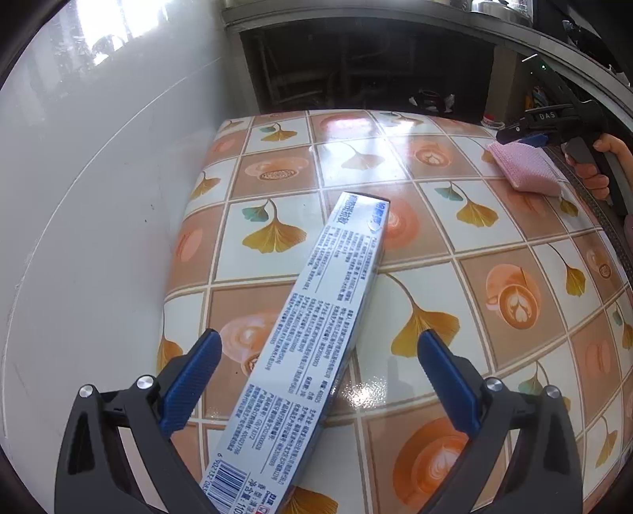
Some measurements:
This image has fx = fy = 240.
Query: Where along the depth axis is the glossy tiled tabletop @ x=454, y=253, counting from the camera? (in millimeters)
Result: It's about 179 millimeters away.
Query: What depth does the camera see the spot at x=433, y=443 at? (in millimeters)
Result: Approximately 106 millimeters.
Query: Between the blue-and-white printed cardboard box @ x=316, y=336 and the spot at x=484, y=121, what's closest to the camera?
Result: The blue-and-white printed cardboard box @ x=316, y=336 is nearer.
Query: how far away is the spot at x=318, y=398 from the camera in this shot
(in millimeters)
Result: It's roughly 88 millimeters from the lens.
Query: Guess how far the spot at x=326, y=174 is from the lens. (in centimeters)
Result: I'd say 24.8 centimeters.
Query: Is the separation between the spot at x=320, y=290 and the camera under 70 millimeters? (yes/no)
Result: No
